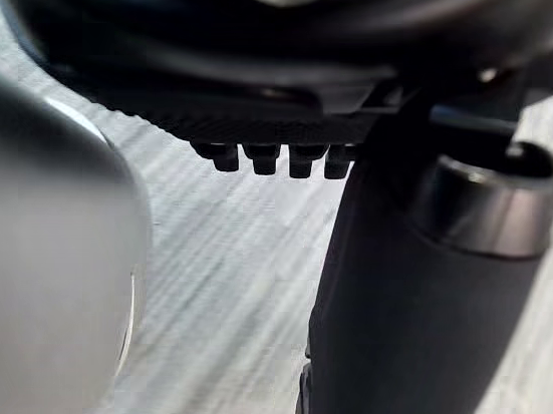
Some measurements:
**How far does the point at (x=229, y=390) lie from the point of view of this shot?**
54.9 cm

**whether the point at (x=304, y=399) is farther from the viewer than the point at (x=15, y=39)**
no

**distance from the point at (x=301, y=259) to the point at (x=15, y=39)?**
60.2 cm

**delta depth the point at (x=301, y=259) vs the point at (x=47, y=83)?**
16.6 cm

